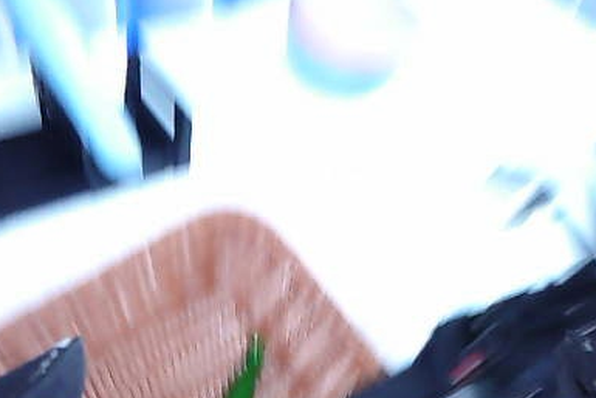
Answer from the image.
my fingertips and the basket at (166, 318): how far apart, in inches? Format: JSON Answer: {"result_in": 14.1}
